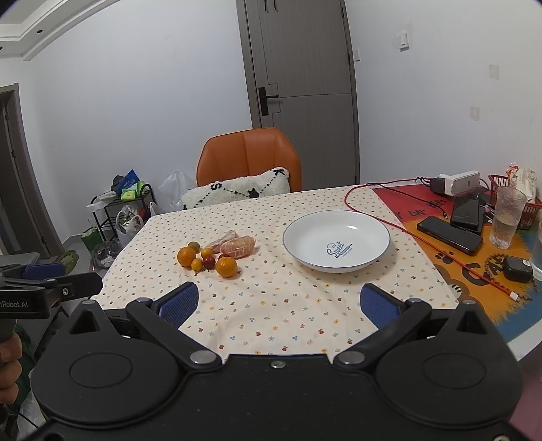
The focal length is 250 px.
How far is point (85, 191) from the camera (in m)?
2.056
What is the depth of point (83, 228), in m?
2.229
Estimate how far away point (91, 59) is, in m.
1.467
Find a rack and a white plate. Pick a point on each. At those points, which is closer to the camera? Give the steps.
Rack: at (110, 219), depth: about 208.5 cm
White plate: at (334, 241), depth: about 51.3 cm
Depths: 51.3 < 208.5
Answer: white plate
